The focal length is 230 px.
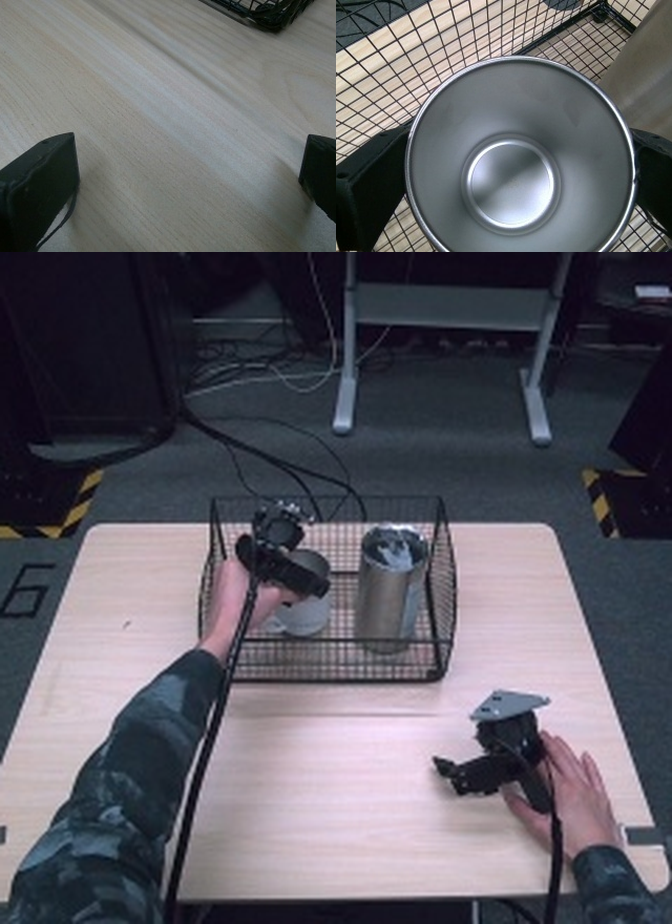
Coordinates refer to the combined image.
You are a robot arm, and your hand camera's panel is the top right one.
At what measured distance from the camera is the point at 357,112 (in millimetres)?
174

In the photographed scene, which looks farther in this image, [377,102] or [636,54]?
[377,102]

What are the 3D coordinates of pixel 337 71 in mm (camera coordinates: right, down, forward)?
(-174, -58, 229)

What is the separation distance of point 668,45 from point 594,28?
0.162 meters

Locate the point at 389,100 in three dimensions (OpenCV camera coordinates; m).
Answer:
(-0.113, -0.025, 0.217)

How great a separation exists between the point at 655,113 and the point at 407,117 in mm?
193

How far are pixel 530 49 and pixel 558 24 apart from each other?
4.6cm

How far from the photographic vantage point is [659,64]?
0.111m

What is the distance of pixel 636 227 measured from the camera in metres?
0.180

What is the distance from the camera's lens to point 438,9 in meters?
0.257

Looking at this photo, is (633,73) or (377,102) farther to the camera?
(377,102)

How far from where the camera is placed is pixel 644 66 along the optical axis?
0.393ft

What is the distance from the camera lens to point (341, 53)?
0.236 meters

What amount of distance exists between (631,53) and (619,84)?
20 millimetres

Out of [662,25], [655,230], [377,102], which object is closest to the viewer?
[662,25]

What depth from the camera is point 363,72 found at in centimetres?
22.8

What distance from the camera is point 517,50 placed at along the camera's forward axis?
237 millimetres
